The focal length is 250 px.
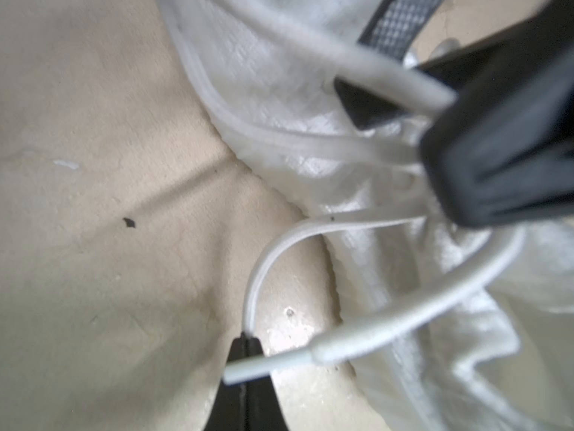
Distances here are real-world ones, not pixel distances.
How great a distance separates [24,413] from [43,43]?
5.42 inches

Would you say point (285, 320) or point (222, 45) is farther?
point (285, 320)

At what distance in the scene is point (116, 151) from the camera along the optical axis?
0.312 feet

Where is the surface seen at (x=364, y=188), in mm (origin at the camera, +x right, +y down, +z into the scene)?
(24, -8, 86)

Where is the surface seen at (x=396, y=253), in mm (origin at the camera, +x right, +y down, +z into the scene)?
(34, 12, 88)

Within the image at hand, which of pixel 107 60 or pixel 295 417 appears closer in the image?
pixel 107 60

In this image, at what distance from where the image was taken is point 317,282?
12.7cm

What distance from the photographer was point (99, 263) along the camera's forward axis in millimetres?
92

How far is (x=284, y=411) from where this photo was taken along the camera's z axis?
0.391 feet

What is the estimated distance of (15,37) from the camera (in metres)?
0.08

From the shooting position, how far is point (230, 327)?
0.364ft

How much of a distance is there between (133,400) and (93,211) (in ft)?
0.25

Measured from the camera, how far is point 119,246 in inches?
3.74

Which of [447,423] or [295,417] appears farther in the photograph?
[295,417]

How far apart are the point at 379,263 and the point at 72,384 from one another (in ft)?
0.41

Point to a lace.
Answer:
(266, 261)

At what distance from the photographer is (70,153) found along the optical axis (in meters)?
0.09

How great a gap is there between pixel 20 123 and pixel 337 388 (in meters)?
0.18
